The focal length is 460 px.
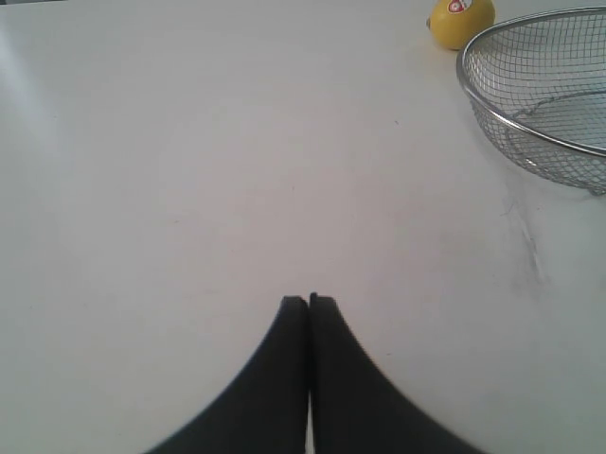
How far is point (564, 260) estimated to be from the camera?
0.933ft

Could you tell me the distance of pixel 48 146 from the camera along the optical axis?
0.383 meters

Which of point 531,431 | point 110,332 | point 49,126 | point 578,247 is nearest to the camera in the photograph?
point 531,431

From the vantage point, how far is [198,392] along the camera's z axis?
0.227 meters

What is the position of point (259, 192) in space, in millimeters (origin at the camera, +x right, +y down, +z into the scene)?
(-30, -10, 336)

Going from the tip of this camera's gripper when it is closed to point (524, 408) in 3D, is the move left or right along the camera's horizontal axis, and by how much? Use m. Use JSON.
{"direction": "right", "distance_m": 0.102}

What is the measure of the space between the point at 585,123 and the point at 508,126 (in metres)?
0.122

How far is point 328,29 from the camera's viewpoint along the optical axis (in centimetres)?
54.1

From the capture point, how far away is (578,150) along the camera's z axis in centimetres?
26.5

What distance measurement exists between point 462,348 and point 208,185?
0.202 meters

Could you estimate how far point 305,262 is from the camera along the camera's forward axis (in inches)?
11.28

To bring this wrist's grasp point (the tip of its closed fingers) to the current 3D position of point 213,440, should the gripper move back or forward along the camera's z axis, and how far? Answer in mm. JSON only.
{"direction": "back", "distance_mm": 58}

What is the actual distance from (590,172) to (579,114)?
0.396 ft

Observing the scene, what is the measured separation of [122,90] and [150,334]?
284 mm

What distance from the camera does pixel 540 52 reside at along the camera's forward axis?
1.274 feet

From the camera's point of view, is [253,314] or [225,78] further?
[225,78]

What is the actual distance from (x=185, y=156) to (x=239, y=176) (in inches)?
2.07

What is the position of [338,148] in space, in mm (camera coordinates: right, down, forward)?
(30, -47, 376)

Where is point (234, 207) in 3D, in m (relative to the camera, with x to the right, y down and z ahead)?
(-0.047, 0.001, 0.325)

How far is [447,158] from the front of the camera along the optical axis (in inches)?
14.26

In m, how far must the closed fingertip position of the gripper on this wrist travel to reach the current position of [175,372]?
0.142

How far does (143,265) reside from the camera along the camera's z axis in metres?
0.287

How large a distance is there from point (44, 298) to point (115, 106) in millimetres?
216

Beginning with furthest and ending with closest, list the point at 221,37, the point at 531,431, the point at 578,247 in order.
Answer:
the point at 221,37 → the point at 578,247 → the point at 531,431

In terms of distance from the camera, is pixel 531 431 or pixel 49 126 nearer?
pixel 531 431

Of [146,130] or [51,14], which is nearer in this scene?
[146,130]

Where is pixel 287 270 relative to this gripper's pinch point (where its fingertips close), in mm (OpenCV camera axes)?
(-10, 7, 162)
